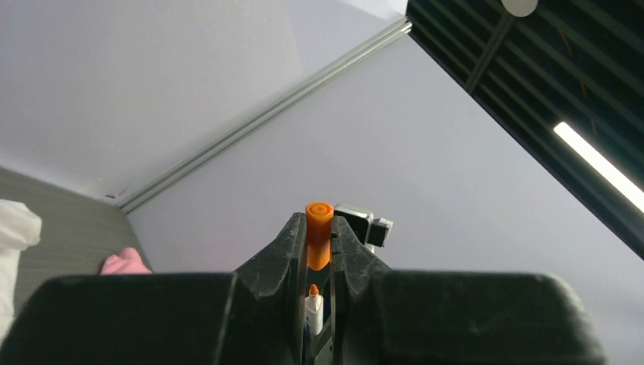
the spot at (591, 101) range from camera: 190.8 centimetres.
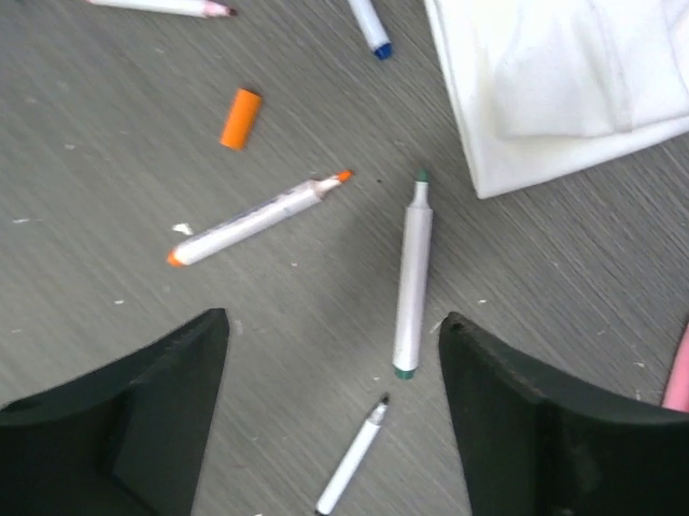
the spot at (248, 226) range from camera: 25.0 centimetres.
